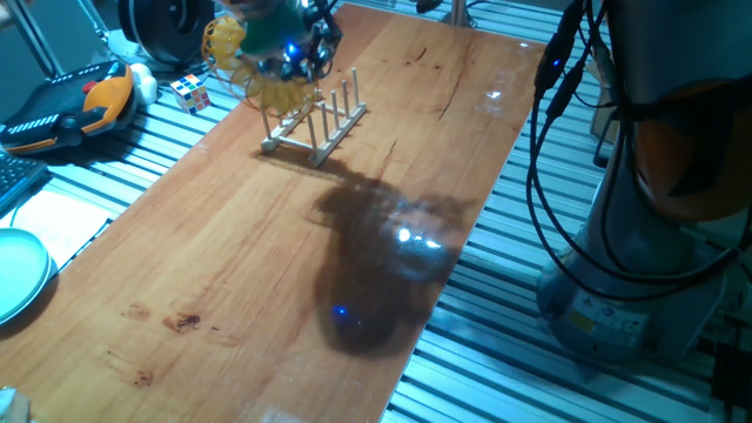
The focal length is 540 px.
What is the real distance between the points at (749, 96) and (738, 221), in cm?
11.2
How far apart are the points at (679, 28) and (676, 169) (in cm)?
12.1
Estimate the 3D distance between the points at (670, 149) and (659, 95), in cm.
4.9
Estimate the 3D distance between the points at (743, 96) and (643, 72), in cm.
7.7
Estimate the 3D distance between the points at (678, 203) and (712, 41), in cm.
14.3
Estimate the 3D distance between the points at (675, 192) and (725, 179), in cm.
4.0
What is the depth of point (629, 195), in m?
0.559
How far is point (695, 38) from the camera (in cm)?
42.8
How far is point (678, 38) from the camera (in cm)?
43.3
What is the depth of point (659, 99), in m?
0.463
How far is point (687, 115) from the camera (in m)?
0.455
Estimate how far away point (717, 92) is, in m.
0.439
